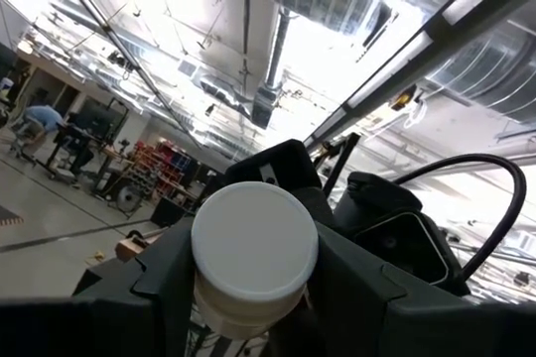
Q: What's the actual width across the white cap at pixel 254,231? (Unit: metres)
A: 0.034 m
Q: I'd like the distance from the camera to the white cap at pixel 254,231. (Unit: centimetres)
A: 9.1 cm
